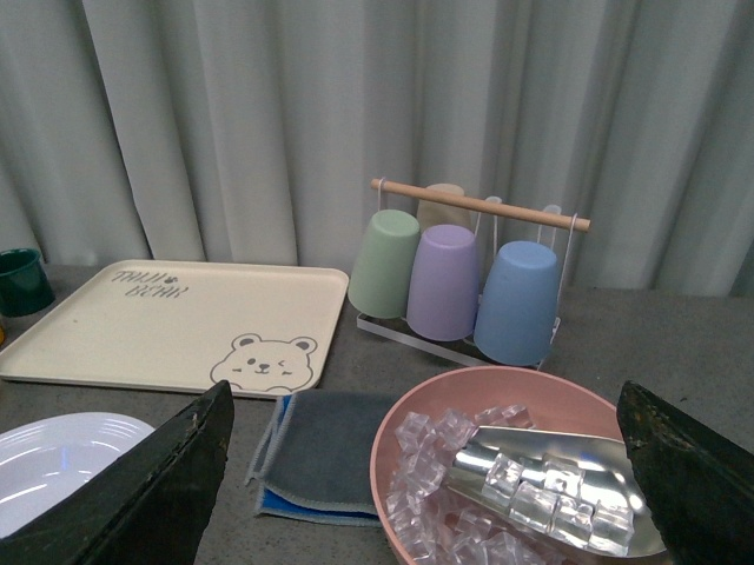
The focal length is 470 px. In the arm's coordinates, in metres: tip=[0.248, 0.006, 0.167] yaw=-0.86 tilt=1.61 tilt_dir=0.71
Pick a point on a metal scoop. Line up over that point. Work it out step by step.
Metal scoop: pixel (601, 456)
Going straight down, the gripper lands: below the image
Gap right in the image ~ 0.136 m
Gap up in the image ~ 0.146 m
Image right, in the arm's axes = (cos(yaw), sin(yaw)) = (cos(-0.86), sin(-0.86)) = (0.652, -0.758)
Image up, in the arm's axes = (-sin(yaw), cos(yaw)) = (0.758, 0.652)
Move = gap right * image right + gap up * image up = 0.136 * (0.652, -0.758) + 0.146 * (0.758, 0.652) = (0.199, -0.008) m
Goal = tip + move = (0.248, 0.006) + (0.199, -0.008) = (0.447, -0.002) m
Distance to move = sqrt(0.199**2 + (-0.008)**2) = 0.199 m
Already lined up (within 0.02 m)? 0.199 >= 0.02, so no
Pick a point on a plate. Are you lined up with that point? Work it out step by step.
Plate: pixel (51, 456)
Going straight down, the gripper lands: below the image
Gap right in the image ~ -0.304 m
Gap up in the image ~ 0.216 m
Image right, in the arm's axes = (cos(yaw), sin(yaw)) = (cos(-0.86), sin(-0.86)) = (0.652, -0.758)
Image up, in the arm's axes = (-sin(yaw), cos(yaw)) = (0.758, 0.652)
Move = gap right * image right + gap up * image up = -0.304 * (0.652, -0.758) + 0.216 * (0.758, 0.652) = (-0.034, 0.371) m
Goal = tip + move = (0.248, 0.006) + (-0.034, 0.371) = (0.214, 0.377) m
Distance to move = sqrt((-0.034)**2 + 0.371**2) = 0.373 m
Lined up (within 0.02 m)? 0.373 >= 0.02, so no
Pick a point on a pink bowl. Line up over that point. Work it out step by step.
Pink bowl: pixel (561, 406)
Going straight down, the gripper lands: below the image
Gap right in the image ~ 0.136 m
Gap up in the image ~ 0.216 m
Image right, in the arm's axes = (cos(yaw), sin(yaw)) = (cos(-0.86), sin(-0.86)) = (0.652, -0.758)
Image up, in the arm's axes = (-sin(yaw), cos(yaw)) = (0.758, 0.652)
Move = gap right * image right + gap up * image up = 0.136 * (0.652, -0.758) + 0.216 * (0.758, 0.652) = (0.252, 0.038) m
Goal = tip + move = (0.248, 0.006) + (0.252, 0.038) = (0.500, 0.044) m
Distance to move = sqrt(0.252**2 + 0.038**2) = 0.255 m
Already lined up (within 0.02 m)? 0.255 >= 0.02, so no
